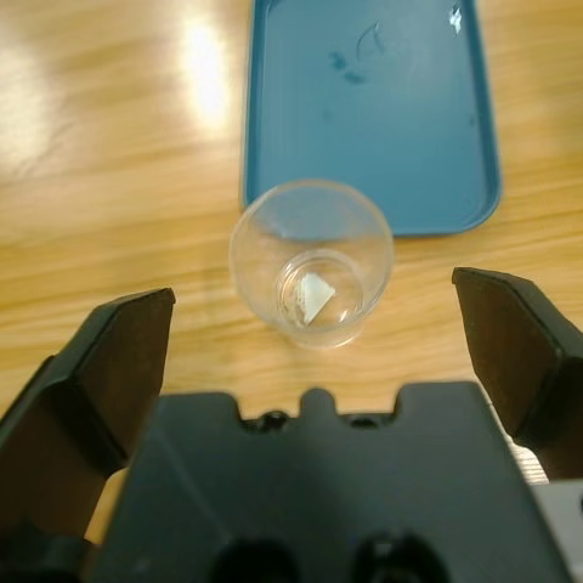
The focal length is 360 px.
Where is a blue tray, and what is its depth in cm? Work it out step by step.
Pixel: (369, 91)
Endpoints: (248, 117), (491, 117)
Apparent span = 491 - 248 = 243 px
Real span: about 17.1 cm
Distance from the camera = focal length * real span / apparent span = 360 * 17.1 / 243 = 25.3 cm
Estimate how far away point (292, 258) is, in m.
0.242
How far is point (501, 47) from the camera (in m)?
0.268
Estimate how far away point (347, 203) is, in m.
0.167
